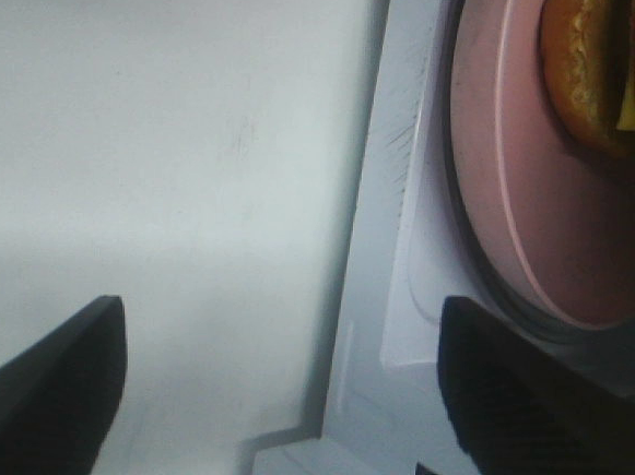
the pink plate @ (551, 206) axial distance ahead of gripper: 14.1 centimeters
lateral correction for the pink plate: Right
